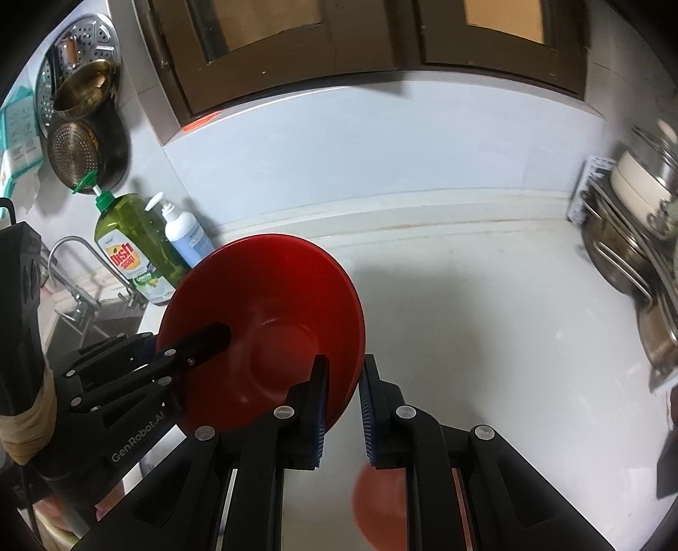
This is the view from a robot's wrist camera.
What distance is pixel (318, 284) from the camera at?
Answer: Roughly 13.8 cm.
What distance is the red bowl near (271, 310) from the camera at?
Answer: Roughly 16.2 cm.
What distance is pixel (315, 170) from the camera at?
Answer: Roughly 35.0 cm.
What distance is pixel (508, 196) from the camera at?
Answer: Roughly 36.3 cm.
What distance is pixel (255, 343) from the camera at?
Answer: Roughly 16.1 cm.
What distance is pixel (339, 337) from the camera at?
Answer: Roughly 13.5 cm.
